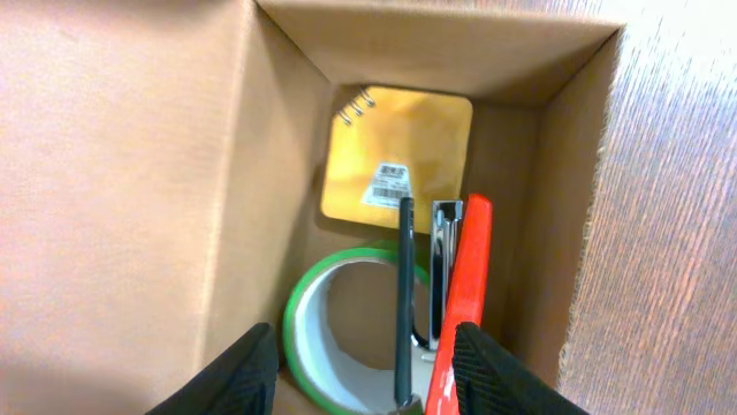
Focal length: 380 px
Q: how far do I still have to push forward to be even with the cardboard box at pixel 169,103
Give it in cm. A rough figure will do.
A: It's 8 centimetres.
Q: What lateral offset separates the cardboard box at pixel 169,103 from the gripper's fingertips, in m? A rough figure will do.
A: Best guess: 0.08 metres left.
